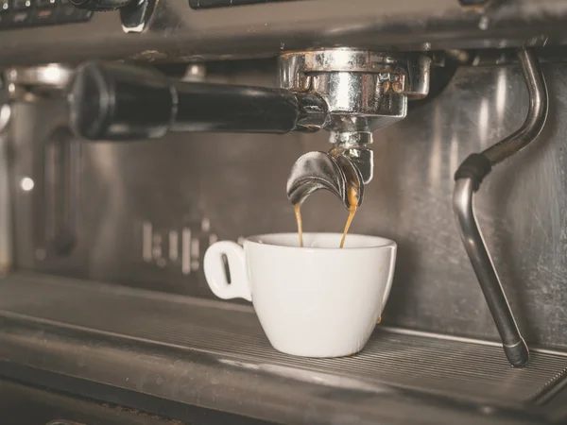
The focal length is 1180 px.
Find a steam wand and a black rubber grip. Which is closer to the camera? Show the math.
Steam wand: pixel (467, 210), depth: about 64.2 cm
Black rubber grip: pixel (169, 105), depth: about 56.0 cm
Depths: 56.0 < 64.2
Closer: black rubber grip
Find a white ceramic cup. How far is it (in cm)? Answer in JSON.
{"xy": [308, 288], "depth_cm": 67.5}
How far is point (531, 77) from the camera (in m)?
0.693
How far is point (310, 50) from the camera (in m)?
0.680
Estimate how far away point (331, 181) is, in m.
0.674
